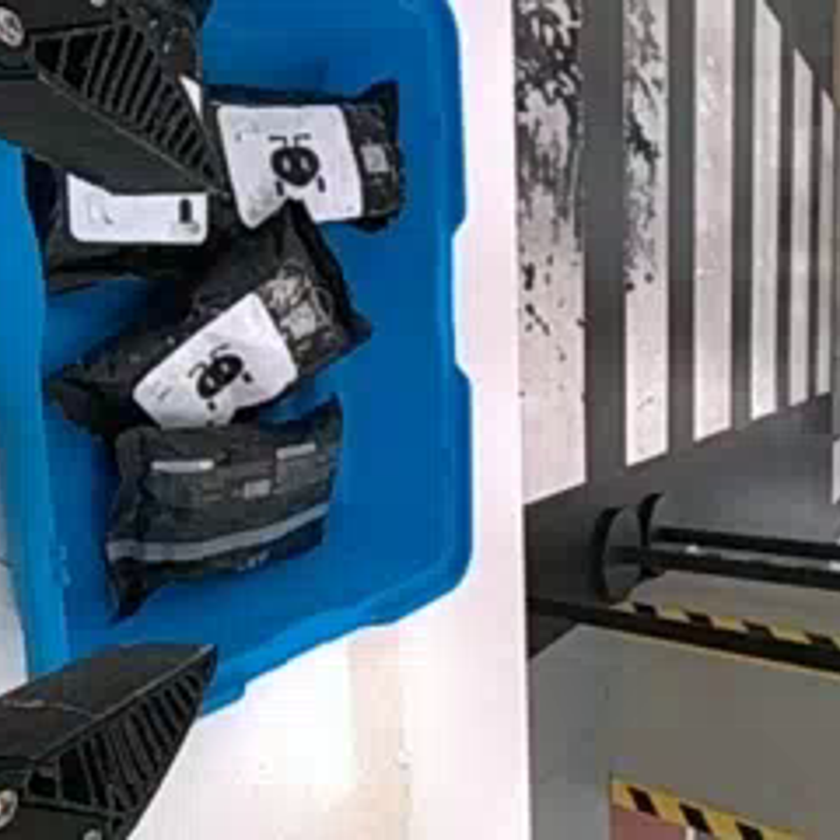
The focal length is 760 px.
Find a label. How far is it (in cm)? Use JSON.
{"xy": [232, 369], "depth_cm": 33.7}
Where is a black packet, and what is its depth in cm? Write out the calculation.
Position in the image: (225, 488)
Opposite edges: (113, 526), (332, 496)
Span in the image = √((332 − 113)² + (526 − 496)²) = 221 px
Real span ≈ 10.3 cm
Distance = focal length × real span ÷ span in the image = 760 × 10.3 ÷ 221 = 35.4 cm
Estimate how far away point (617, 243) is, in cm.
256.3
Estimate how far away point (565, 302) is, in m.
2.275
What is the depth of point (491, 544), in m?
0.583
